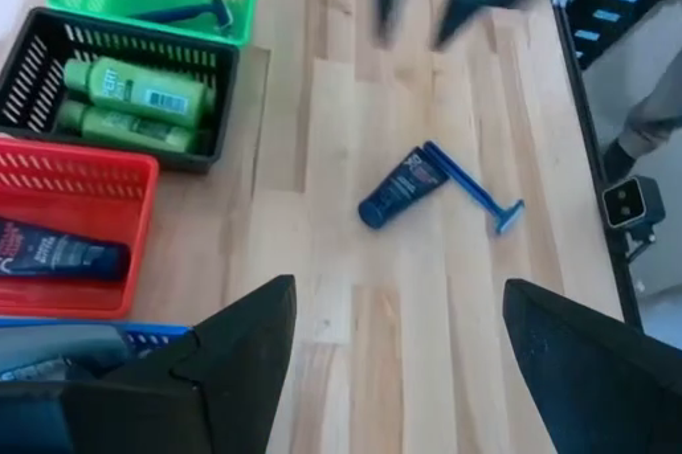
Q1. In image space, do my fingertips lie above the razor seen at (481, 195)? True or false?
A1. False.

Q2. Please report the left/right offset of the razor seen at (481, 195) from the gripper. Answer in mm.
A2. 104 mm to the right or so.

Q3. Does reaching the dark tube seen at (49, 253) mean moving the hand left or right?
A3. Left, as far as I can tell.

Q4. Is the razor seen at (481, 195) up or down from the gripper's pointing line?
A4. In the gripper's frame, pointing straight at the razor seen at (481, 195) requires the gripper to move down.

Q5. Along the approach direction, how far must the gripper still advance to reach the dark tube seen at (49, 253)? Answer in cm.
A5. Looks like 16.5 cm.

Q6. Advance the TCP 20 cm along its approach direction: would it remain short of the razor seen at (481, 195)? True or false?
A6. True.

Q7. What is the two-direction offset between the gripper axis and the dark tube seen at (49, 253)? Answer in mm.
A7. Move the gripper 222 mm to the left and 64 mm down.

